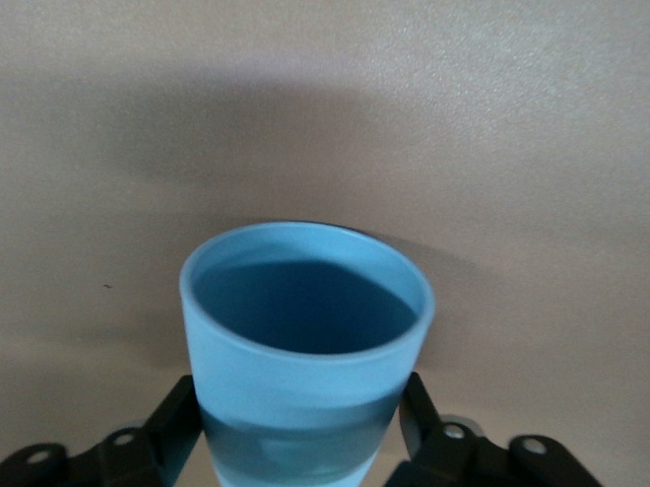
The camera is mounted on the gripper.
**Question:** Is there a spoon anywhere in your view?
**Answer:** No, I don't see a spoon.

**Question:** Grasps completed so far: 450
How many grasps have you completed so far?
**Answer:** I have completed 450 grasps so far.

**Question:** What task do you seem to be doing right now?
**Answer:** Gripping a cup

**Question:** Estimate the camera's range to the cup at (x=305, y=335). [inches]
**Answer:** 6.8 inches

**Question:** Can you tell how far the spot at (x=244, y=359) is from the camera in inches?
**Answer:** 4.0 inches

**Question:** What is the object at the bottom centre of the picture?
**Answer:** A blue cup

